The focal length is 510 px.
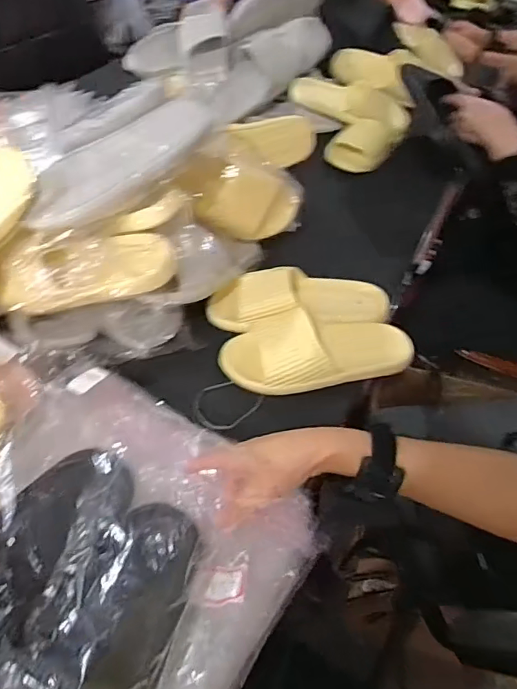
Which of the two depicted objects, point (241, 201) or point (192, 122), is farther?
point (241, 201)

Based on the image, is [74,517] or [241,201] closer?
[74,517]

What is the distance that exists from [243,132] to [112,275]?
0.490 metres

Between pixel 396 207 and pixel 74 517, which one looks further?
pixel 396 207

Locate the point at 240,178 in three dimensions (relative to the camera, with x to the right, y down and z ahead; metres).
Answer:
(-0.027, -0.239, 0.722)

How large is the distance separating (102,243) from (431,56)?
1.105 m

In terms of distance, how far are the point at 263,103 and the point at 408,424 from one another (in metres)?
0.762

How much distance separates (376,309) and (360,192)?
449 millimetres

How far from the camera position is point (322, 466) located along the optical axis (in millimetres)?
435

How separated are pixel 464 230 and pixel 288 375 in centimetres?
72.8

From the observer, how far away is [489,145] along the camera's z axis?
0.948 metres

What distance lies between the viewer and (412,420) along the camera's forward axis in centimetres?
104.8

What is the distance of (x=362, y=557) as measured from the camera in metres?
0.958

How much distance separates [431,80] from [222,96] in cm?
46.0

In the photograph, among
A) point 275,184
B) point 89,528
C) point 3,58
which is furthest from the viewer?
point 3,58

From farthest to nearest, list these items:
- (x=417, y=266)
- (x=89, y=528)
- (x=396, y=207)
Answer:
(x=396, y=207) > (x=417, y=266) > (x=89, y=528)

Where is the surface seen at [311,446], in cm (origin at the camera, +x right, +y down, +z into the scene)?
(4.5, 8.7, 43.6)

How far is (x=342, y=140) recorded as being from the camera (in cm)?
106.5

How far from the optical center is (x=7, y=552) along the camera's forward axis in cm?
38.1

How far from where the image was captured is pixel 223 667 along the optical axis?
1.371 feet

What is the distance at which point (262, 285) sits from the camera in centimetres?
70.7

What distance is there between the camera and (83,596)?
36.4cm

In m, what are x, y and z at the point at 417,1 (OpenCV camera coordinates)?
(0.682, -1.482, 2.184)
